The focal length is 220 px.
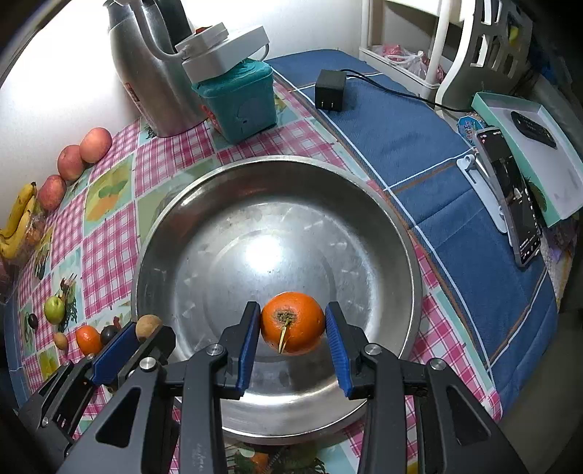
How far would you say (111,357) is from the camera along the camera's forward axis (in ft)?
0.31

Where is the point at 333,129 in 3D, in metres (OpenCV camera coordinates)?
(0.052, -0.147, 0.241)

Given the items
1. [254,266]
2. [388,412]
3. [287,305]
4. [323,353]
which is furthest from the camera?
[254,266]

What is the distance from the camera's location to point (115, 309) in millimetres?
186

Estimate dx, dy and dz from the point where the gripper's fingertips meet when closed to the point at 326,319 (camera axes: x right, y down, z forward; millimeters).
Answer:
(18, 1, -12)

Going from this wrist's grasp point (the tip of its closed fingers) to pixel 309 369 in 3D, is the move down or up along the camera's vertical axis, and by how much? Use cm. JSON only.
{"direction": "down", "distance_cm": 5.6}

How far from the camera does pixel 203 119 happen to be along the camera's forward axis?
274 millimetres

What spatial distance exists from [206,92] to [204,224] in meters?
0.14

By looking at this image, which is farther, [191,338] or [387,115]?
[387,115]

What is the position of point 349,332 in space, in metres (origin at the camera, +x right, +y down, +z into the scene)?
(0.026, 0.036, 0.092)

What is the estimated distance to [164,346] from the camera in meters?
0.11

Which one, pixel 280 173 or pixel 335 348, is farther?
pixel 280 173

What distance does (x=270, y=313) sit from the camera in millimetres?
114

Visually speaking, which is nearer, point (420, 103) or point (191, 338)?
point (191, 338)

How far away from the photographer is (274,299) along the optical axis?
12.1cm

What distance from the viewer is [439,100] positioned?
24.0cm

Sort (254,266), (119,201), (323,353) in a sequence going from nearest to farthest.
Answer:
(323,353) < (254,266) < (119,201)

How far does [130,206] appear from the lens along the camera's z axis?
0.23 m

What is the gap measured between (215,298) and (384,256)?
0.14 meters

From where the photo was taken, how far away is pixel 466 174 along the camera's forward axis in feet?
0.68

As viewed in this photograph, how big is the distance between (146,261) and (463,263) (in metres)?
0.30

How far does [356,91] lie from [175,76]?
0.27 metres

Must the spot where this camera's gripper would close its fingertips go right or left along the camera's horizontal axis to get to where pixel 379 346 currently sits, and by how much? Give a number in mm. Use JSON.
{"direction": "right", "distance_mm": 34}

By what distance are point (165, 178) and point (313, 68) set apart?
329mm

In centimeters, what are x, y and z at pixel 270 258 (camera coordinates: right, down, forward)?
(-1.7, 0.7, 19.2)

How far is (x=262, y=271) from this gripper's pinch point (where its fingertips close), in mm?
67

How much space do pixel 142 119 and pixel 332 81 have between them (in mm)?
360
